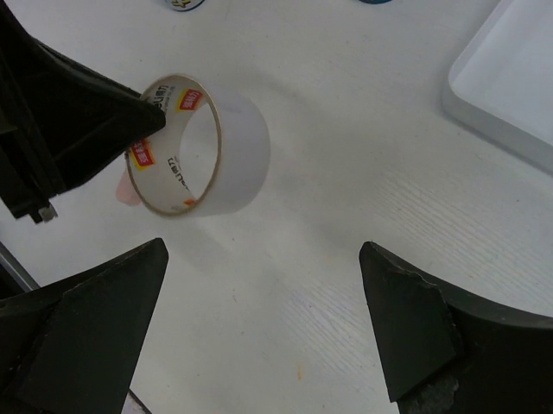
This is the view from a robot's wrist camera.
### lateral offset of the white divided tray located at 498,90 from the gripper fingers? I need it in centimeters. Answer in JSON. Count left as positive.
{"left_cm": -18.0}

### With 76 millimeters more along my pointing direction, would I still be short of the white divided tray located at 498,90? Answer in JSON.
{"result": true}

